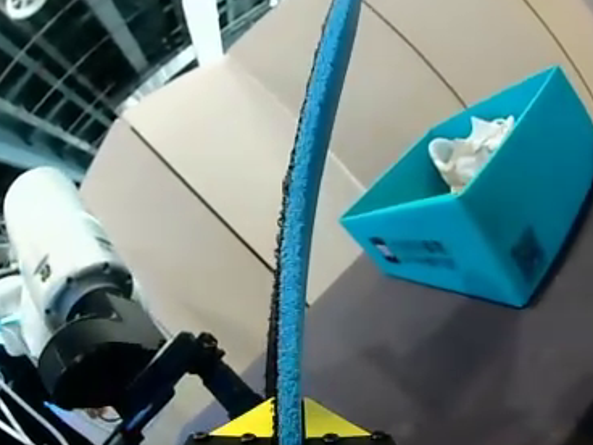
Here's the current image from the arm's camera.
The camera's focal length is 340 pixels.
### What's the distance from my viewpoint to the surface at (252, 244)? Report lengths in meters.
1.541

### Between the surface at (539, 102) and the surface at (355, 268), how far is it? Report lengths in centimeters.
58.3

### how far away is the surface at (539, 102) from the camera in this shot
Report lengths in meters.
0.299

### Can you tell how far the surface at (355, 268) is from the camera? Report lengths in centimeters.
80.5

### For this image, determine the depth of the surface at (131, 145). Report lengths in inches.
59.1

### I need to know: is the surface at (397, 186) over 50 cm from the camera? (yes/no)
yes

